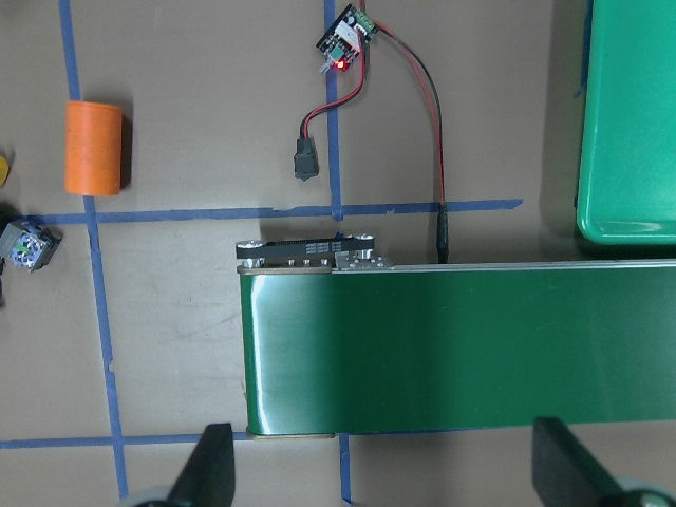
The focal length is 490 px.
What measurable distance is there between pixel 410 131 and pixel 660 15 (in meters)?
0.26

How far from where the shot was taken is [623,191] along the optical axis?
48.6 centimetres

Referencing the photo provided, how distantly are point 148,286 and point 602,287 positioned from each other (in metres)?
0.43

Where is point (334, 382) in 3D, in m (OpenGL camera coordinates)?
(-0.006, -0.114, -0.437)

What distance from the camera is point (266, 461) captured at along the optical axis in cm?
52.8

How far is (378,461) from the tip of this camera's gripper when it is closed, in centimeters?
40.7

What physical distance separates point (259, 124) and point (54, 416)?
0.37 m

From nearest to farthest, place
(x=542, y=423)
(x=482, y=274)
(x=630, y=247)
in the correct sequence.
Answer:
1. (x=542, y=423)
2. (x=482, y=274)
3. (x=630, y=247)

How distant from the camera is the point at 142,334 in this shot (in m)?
0.50

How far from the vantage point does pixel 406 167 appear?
477mm

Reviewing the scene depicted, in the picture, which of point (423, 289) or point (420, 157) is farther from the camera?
point (420, 157)

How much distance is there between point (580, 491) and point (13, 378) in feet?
1.83

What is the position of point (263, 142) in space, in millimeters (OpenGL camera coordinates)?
(-74, 109, -469)

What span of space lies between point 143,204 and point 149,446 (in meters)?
0.26

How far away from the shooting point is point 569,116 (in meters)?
0.47

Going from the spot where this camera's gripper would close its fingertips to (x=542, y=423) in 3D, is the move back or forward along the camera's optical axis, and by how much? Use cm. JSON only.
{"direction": "back", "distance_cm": 2.2}

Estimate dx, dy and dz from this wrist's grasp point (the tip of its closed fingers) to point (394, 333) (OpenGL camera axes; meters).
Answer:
(0.035, -0.011, -0.271)

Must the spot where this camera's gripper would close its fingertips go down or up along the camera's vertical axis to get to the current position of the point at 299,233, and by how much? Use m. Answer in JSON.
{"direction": "up", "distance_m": 0.079}

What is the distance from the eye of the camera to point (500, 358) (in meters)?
0.44

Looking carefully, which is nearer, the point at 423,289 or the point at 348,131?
the point at 423,289

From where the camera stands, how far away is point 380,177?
0.48 meters

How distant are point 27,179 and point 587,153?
21.04 inches

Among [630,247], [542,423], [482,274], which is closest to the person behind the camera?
[542,423]

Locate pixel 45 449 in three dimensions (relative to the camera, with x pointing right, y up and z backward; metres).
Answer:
(-0.313, -0.206, -0.518)

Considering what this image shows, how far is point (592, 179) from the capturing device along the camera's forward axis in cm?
46.2

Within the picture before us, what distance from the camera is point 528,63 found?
0.46m

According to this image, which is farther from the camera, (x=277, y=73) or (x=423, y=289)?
(x=277, y=73)
